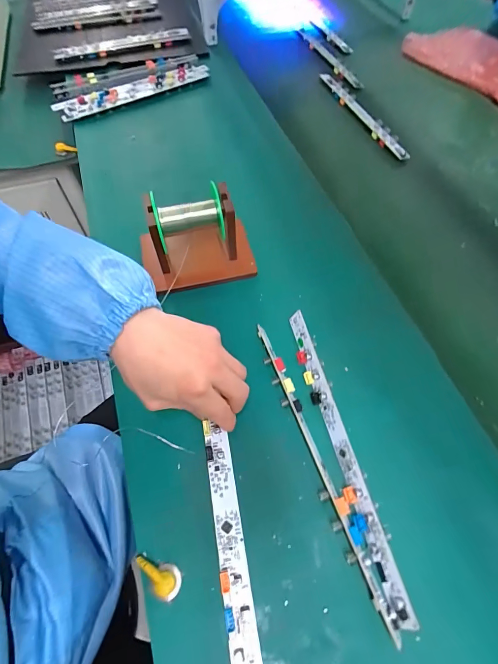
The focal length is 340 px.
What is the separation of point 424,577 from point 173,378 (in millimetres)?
266

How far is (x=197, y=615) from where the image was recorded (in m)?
0.28

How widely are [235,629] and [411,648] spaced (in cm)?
13.9

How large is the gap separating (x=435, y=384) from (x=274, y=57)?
0.77 m

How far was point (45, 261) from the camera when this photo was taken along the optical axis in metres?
0.26

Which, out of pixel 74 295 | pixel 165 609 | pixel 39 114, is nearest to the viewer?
pixel 74 295

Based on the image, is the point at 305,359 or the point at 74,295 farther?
the point at 305,359

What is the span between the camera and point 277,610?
0.904 ft

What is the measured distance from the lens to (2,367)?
85.3 centimetres

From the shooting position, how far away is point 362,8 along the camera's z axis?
2.596 ft

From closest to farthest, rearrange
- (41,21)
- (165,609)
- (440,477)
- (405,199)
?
(165,609)
(440,477)
(405,199)
(41,21)

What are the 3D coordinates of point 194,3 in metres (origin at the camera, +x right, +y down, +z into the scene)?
(-0.134, -0.802, 0.836)

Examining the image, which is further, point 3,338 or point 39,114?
point 3,338

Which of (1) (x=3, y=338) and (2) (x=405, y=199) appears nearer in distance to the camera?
(2) (x=405, y=199)

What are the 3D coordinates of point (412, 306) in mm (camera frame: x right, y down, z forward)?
(203, -32, 426)

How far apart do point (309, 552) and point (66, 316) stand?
0.28m

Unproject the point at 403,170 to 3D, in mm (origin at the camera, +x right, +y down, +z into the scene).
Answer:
(251, -261, 556)

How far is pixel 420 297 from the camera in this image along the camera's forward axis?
0.43 m

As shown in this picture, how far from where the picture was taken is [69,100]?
63.6 centimetres

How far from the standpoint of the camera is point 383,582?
282 mm

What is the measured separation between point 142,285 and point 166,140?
0.45m

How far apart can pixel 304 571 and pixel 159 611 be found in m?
0.12

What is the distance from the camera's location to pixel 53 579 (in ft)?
1.22
